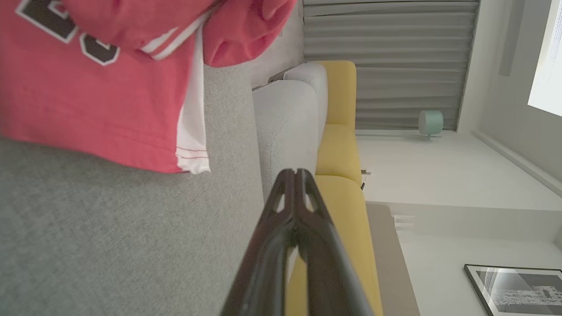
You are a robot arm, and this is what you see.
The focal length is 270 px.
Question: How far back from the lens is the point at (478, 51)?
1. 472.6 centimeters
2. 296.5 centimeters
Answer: 2. 296.5 centimeters

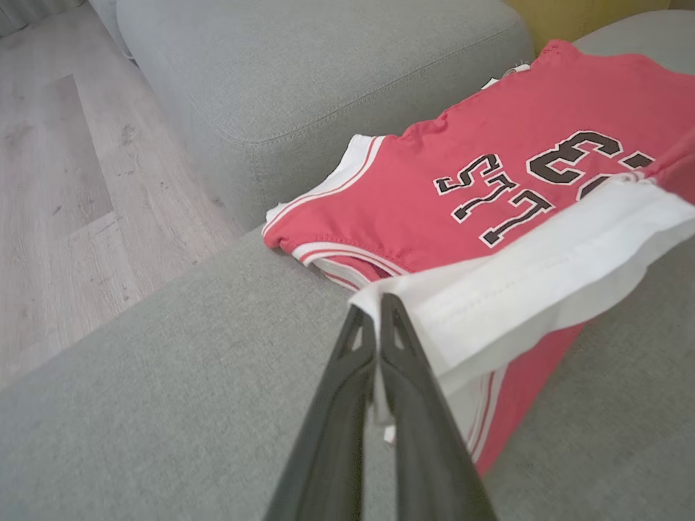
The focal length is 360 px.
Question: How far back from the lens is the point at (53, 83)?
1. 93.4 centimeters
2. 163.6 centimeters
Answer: 2. 163.6 centimeters

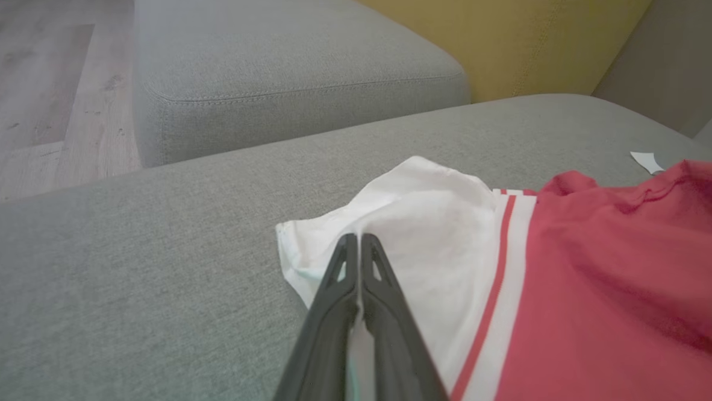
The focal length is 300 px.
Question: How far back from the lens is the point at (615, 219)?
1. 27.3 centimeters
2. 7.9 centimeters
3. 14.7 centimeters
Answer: 3. 14.7 centimeters

